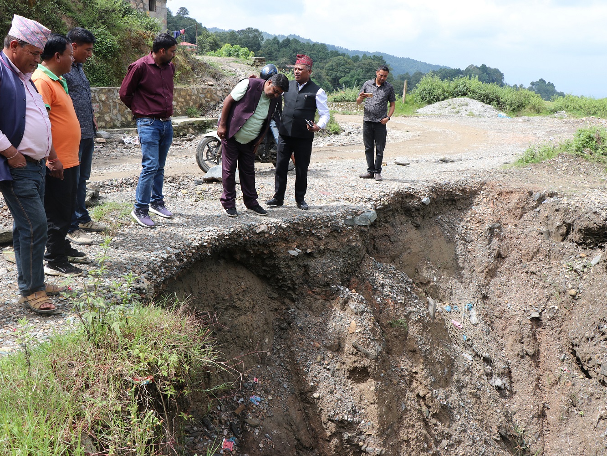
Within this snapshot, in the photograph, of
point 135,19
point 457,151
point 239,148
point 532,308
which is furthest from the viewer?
point 135,19

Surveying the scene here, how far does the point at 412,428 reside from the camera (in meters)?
4.48

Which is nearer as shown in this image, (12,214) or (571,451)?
(12,214)

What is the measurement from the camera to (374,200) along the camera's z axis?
19.2ft

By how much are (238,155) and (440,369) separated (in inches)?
132

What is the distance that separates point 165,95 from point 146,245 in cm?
157

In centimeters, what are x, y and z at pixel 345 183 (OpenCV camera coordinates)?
(66, -69, 674)

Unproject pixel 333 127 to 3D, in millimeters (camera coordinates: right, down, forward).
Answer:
(933, -3175, 13725)

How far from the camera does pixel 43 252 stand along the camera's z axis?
3.06 m

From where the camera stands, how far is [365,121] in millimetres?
6999

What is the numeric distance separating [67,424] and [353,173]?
20.2 ft

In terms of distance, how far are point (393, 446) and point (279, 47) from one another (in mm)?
65157

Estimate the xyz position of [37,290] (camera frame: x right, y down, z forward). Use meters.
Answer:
(-1.90, 0.45, 3.04)

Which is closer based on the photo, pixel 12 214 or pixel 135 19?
pixel 12 214

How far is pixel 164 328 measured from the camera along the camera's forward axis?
2.93 m

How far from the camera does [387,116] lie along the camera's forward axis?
22.5 ft

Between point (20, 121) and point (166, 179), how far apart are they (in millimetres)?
4302

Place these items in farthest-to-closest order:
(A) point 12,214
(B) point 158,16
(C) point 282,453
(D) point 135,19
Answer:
(B) point 158,16
(D) point 135,19
(C) point 282,453
(A) point 12,214

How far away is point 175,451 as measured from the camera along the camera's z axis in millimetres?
2547

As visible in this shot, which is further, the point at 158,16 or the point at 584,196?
the point at 158,16

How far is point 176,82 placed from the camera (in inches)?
594

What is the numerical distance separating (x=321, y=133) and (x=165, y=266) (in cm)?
1049

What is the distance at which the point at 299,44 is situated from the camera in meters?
64.7
